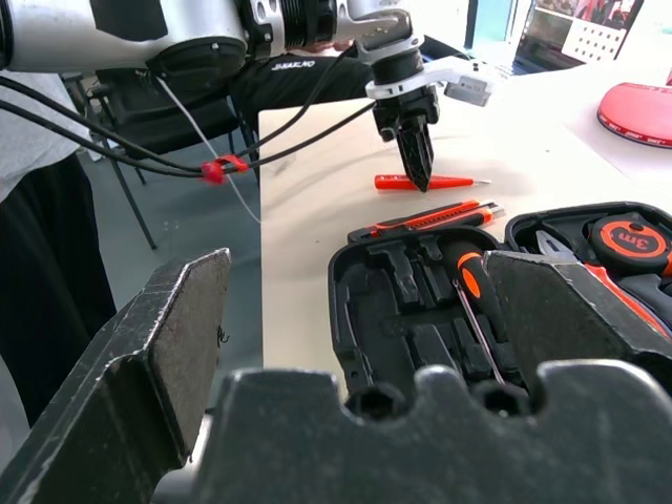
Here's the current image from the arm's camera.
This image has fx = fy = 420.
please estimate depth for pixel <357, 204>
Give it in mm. 398 mm.
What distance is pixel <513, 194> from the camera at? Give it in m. 0.40 m.
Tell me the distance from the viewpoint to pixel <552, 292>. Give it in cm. 7 cm.
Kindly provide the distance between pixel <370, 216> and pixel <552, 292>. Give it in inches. 12 in.
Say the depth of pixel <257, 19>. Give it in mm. 276 mm.
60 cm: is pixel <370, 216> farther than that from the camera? No.
